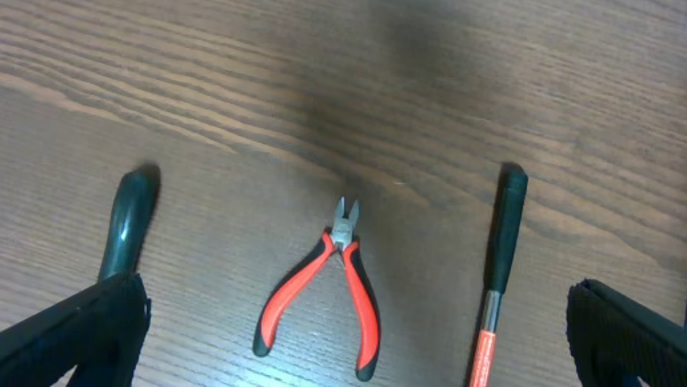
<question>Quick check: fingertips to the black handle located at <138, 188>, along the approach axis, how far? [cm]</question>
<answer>15.8 cm.</answer>
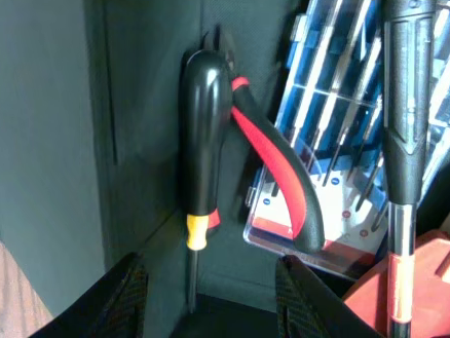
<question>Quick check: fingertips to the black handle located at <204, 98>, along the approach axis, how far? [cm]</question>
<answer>6.8 cm.</answer>
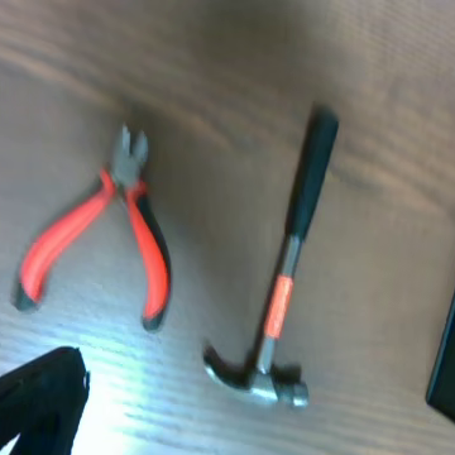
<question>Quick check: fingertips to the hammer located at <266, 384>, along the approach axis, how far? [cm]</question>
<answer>10.5 cm.</answer>
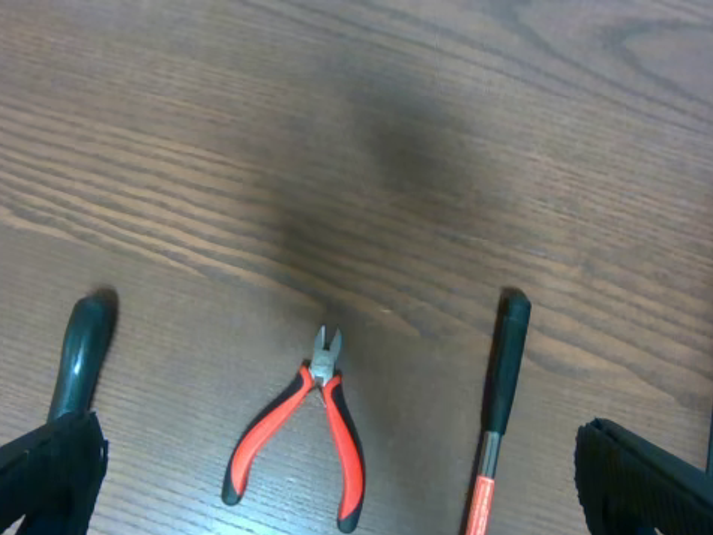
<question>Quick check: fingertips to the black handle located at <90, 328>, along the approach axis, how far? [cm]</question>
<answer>15.4 cm.</answer>
